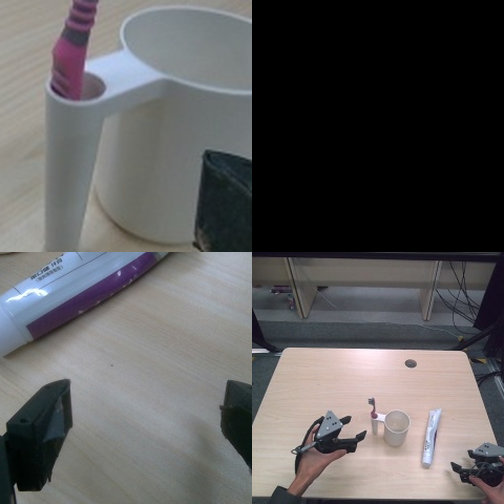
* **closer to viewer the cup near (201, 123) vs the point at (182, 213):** cup near (201, 123)
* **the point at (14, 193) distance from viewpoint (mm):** 229
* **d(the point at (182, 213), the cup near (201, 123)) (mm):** 56
